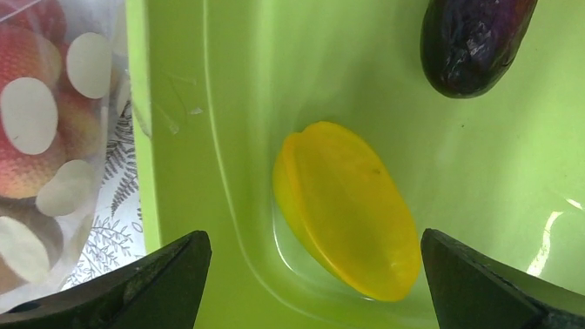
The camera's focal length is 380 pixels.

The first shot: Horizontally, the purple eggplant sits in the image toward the right.
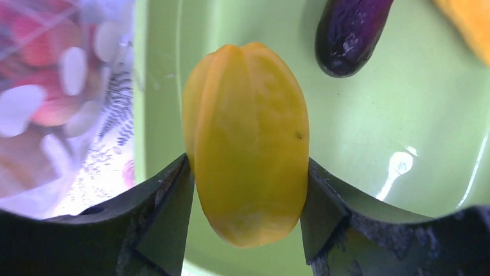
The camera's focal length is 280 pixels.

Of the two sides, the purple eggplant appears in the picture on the right.
